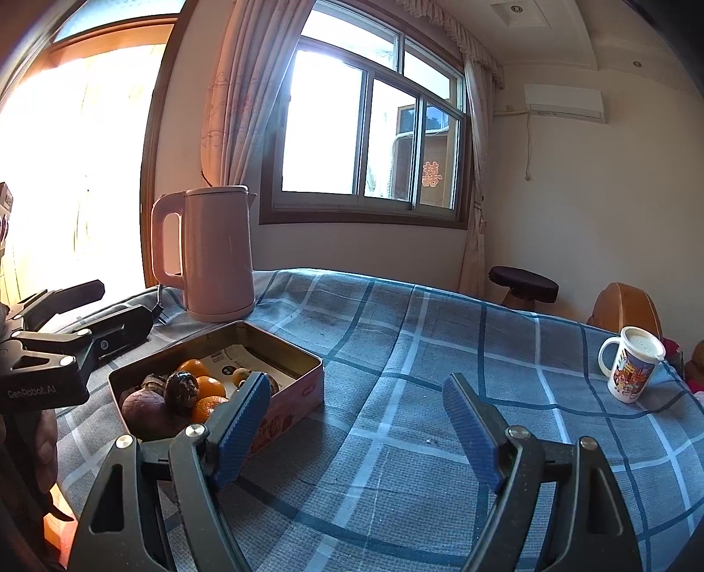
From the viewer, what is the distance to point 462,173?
2008mm

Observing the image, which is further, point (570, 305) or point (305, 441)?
point (570, 305)

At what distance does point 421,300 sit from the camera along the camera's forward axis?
455mm

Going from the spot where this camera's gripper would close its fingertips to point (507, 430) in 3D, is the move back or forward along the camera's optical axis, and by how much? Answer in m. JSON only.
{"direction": "back", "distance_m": 0.055}

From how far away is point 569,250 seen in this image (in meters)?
1.74

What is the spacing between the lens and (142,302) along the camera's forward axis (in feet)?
1.30

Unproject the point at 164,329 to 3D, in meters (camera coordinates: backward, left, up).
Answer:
(-0.367, 0.317, -0.043)

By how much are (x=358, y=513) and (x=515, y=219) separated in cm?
259.4

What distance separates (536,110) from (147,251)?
2992mm

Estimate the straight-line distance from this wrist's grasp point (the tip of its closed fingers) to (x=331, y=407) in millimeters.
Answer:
158

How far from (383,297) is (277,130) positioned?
103.2 centimetres

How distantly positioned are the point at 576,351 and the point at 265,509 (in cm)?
48.7

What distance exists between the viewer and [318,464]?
19.7 centimetres

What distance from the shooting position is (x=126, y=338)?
103mm

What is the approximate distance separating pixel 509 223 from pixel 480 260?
1.596 feet

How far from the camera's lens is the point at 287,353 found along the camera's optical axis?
298mm

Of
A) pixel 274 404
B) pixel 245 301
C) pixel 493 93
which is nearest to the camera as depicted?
pixel 274 404

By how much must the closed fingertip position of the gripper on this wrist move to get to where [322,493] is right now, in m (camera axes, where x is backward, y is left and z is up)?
(-0.039, 0.026, -0.109)

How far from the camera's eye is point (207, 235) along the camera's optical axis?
0.38m

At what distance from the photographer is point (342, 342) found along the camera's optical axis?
395mm

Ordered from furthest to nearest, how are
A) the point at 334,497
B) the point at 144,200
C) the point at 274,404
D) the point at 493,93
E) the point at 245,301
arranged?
the point at 493,93, the point at 144,200, the point at 245,301, the point at 274,404, the point at 334,497

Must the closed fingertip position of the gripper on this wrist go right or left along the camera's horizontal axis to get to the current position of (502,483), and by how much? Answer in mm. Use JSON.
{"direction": "right", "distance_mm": 42}

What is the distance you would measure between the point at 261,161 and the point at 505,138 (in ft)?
7.39

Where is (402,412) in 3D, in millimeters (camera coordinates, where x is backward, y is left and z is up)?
(-263, -50, -114)

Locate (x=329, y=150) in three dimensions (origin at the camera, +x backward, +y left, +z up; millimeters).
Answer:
(-1317, 143, 843)

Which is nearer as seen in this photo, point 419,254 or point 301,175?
point 301,175

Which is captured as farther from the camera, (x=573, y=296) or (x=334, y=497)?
(x=573, y=296)
